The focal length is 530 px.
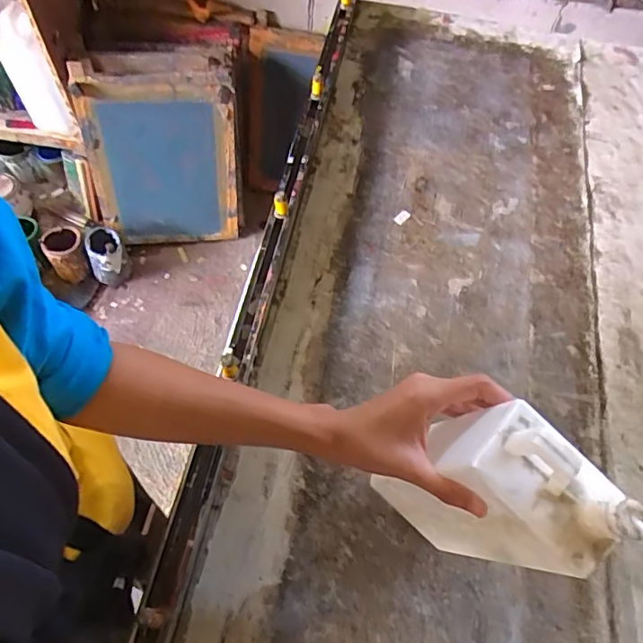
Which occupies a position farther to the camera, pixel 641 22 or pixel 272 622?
pixel 641 22

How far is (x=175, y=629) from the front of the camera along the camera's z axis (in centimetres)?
44.5

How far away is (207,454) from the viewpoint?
48.4cm

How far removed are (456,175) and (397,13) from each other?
35.2cm

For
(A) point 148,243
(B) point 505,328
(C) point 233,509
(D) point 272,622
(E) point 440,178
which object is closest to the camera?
(D) point 272,622

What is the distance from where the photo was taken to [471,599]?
471mm

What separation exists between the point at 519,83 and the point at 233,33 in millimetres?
872

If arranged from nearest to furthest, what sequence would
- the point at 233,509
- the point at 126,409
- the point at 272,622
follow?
1. the point at 126,409
2. the point at 272,622
3. the point at 233,509

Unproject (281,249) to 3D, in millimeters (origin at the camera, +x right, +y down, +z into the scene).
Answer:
(-46, -83, 616)

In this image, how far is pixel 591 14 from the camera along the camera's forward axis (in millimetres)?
1267

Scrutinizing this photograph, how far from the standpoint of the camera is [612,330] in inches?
24.08

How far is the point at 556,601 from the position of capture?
476 mm

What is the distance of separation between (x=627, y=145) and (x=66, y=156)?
1.348 metres

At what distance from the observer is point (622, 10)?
1.251 metres

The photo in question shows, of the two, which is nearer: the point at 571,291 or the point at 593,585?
the point at 593,585

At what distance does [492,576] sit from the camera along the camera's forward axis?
0.479 meters

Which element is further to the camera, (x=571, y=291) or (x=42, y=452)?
(x=571, y=291)

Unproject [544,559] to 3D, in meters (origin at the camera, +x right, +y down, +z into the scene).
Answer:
(0.135, 0.144, 0.324)

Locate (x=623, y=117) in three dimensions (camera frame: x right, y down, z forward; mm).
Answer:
(446, -301, 788)

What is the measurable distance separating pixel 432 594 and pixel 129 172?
1.262 meters

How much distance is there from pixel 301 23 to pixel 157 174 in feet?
1.748

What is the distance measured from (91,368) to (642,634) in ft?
1.668

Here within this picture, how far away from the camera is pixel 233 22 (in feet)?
4.485
